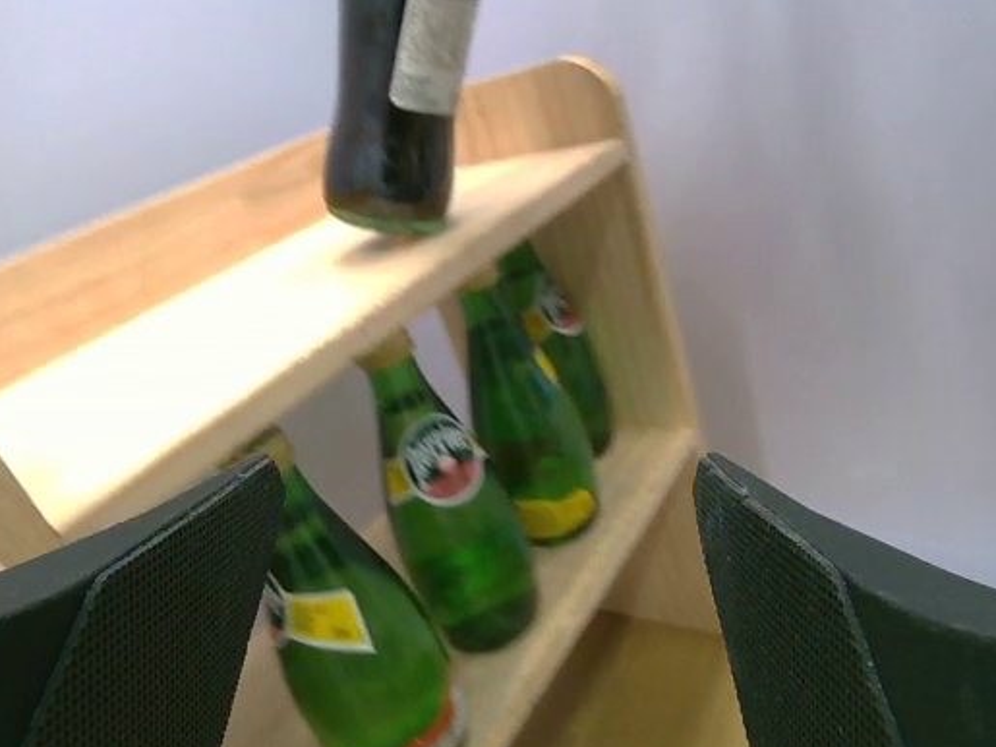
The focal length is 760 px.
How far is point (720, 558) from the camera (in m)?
0.133
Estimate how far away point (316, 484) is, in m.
0.596
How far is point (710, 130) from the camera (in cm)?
57.7
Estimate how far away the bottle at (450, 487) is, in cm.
38.0
